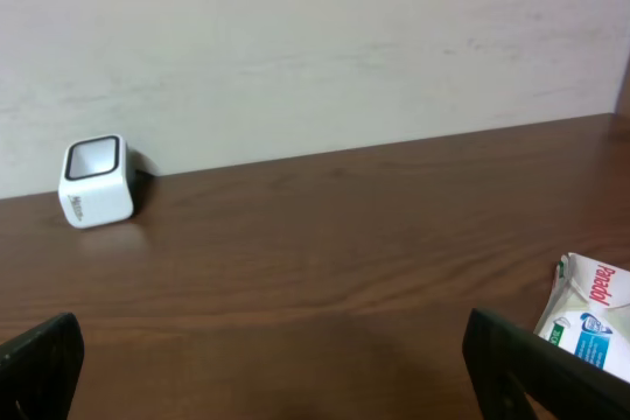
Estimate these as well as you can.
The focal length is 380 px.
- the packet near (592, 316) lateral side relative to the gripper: right
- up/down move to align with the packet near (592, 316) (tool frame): 9.8 centimetres down
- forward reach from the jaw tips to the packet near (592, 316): 12.6 centimetres
